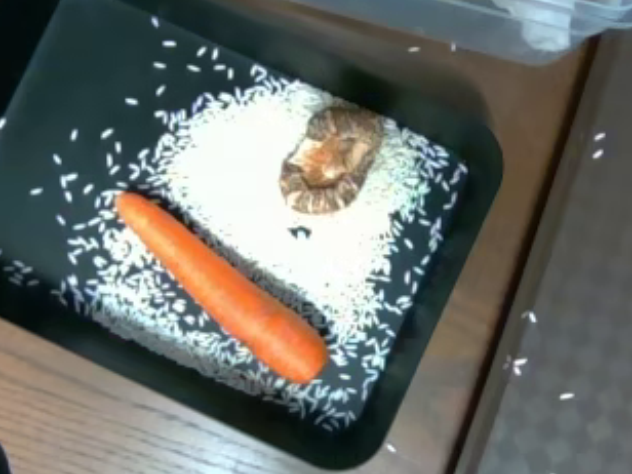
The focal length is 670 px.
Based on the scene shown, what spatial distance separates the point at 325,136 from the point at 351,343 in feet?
0.364

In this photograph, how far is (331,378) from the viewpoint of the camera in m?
0.357

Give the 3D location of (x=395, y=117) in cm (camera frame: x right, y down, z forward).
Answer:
(4.4, -6.5, 36.6)

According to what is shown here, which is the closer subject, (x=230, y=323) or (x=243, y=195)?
(x=230, y=323)

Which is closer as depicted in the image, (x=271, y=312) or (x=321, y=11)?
(x=271, y=312)

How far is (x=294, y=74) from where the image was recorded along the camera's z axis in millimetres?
369

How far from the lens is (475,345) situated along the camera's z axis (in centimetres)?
35.9

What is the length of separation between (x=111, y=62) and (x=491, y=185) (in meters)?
0.220

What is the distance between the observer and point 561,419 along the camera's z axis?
354 mm

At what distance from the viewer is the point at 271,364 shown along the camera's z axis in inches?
13.37

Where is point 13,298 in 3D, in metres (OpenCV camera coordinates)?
(-0.165, 0.034, 0.365)

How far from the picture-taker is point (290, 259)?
0.361m

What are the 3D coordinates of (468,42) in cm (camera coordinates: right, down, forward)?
(8.3, -10.5, 35.8)

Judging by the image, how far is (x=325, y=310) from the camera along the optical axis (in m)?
0.359

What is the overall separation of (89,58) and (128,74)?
0.079 ft

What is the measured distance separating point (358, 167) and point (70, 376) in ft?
0.630

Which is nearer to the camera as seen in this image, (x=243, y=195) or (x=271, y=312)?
(x=271, y=312)

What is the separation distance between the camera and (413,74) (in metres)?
0.370

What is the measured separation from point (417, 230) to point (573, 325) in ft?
0.323

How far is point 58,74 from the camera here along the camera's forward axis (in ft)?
1.218

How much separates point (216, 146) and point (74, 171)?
0.259ft
